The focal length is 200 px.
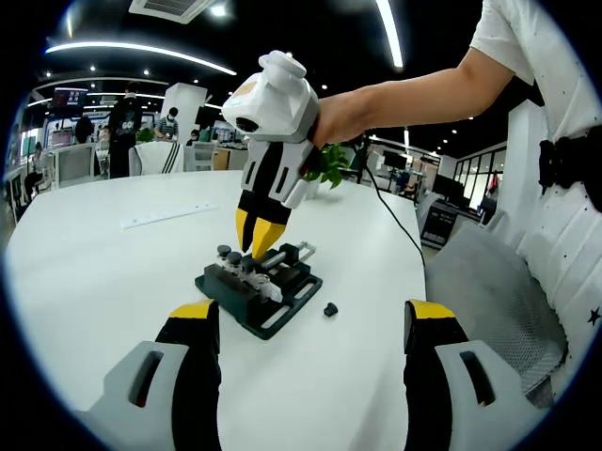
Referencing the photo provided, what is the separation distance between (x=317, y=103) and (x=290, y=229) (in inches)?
14.49

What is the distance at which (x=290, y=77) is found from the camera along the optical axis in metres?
0.143

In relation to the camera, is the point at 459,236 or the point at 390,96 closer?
the point at 390,96

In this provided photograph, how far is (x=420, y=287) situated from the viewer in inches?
14.04

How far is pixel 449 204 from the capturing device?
257.5 cm

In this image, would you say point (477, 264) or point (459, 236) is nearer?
point (477, 264)

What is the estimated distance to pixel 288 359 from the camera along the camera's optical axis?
177 mm

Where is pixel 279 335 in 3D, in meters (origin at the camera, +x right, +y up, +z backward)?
(-0.036, -0.138, -0.206)

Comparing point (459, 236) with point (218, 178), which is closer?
point (459, 236)

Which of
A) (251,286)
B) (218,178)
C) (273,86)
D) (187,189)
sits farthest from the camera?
(218,178)

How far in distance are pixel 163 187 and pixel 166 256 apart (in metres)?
0.517

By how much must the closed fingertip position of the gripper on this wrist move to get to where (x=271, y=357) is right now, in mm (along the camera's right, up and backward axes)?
(-45, -89, -59)

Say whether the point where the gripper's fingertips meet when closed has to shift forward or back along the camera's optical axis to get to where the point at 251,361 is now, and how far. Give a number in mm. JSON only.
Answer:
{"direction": "forward", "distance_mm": 48}

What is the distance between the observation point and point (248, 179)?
221 millimetres

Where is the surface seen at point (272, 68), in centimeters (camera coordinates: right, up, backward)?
(-3.2, 13.1, -13.4)

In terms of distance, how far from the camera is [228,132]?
5086 mm

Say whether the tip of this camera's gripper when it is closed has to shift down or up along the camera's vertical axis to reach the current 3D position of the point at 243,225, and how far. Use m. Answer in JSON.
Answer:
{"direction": "up", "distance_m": 0.051}

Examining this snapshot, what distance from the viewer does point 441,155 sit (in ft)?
17.358

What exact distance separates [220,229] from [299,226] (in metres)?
0.214

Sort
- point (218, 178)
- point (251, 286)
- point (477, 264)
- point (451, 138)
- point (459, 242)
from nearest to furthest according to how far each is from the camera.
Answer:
1. point (251, 286)
2. point (477, 264)
3. point (459, 242)
4. point (218, 178)
5. point (451, 138)

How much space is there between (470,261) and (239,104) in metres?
0.433

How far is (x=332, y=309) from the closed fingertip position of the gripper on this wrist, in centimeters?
15.5

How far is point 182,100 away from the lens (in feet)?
11.344

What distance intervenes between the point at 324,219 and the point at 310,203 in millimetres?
183

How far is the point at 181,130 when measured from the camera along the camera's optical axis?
3735 mm

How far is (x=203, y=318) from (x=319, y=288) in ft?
0.803

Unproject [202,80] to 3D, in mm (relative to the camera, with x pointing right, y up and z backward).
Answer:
(-2746, 3570, -3643)
